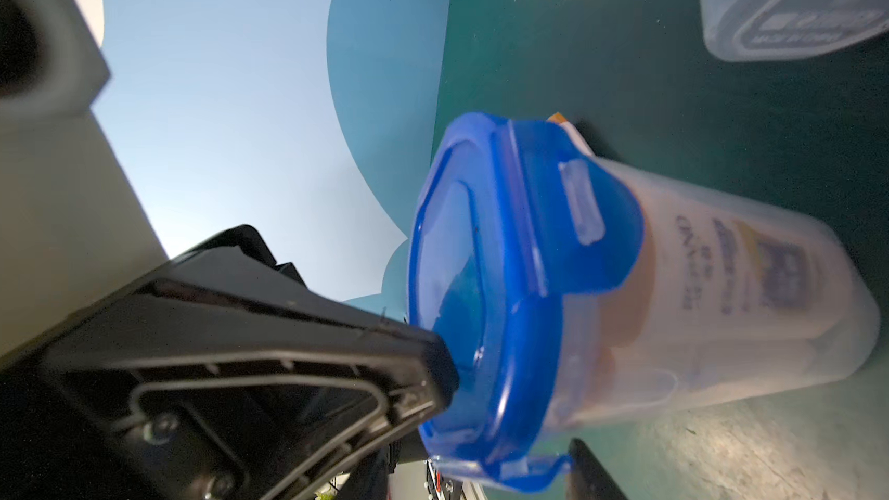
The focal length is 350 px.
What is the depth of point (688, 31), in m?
0.190
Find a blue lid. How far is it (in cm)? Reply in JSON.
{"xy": [528, 229], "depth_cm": 6.5}
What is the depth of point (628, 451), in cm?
21.1
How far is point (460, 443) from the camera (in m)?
0.077
